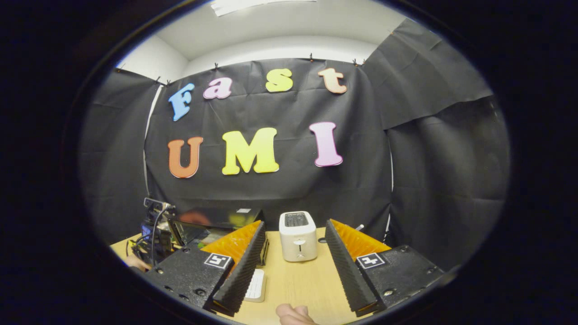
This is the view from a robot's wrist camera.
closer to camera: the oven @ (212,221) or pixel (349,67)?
the oven @ (212,221)
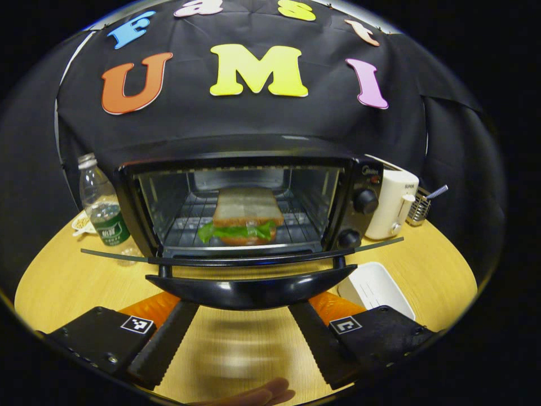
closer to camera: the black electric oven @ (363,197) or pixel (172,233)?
the black electric oven @ (363,197)
